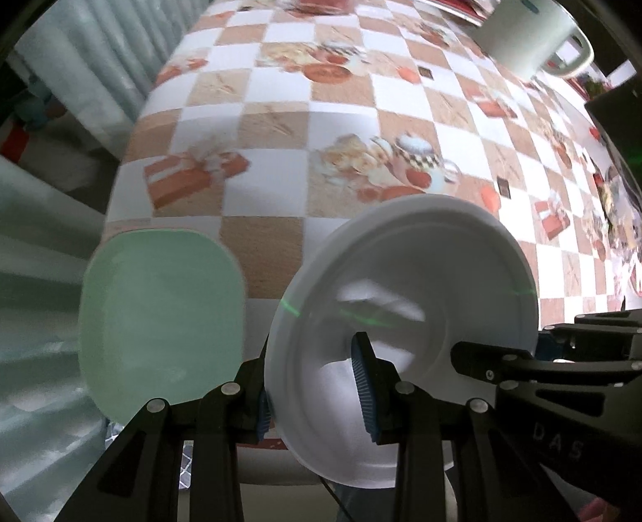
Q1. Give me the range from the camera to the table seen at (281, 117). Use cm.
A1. 21.0 centimeters

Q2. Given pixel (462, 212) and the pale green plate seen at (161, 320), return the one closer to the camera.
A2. pixel (462, 212)

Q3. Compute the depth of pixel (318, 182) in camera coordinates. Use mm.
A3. 202 millimeters

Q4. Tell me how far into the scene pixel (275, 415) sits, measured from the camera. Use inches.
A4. 3.1 inches

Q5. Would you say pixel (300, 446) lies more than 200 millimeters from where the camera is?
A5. no

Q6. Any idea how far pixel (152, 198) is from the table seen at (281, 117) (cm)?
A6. 13.7 centimeters

